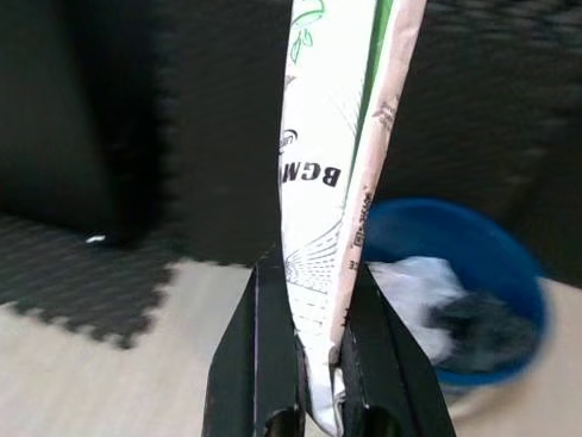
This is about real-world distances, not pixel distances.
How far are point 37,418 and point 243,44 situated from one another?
0.687 m

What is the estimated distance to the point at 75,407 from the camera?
0.801m

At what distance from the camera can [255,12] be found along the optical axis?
61.9 centimetres

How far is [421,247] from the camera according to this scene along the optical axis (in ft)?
2.883

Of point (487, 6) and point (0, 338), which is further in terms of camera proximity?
point (0, 338)

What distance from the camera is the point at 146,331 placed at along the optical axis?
0.884 meters

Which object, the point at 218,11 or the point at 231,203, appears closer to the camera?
the point at 218,11

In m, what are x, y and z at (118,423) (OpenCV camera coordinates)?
(-0.285, 0.337, 0.793)

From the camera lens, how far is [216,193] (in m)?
0.876

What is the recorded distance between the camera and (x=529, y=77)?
2.055 feet

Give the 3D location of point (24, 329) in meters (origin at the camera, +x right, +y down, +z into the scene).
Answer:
(-0.490, 0.203, 0.866)

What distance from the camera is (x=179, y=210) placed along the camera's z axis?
91.7 centimetres

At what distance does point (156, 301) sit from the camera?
922 millimetres

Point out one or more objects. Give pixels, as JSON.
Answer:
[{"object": "white packet", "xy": [342, 117]}]

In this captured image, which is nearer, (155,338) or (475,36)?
(475,36)

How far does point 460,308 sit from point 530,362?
160 millimetres

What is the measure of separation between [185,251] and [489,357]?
1.940 feet

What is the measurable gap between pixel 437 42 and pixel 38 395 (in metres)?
0.833
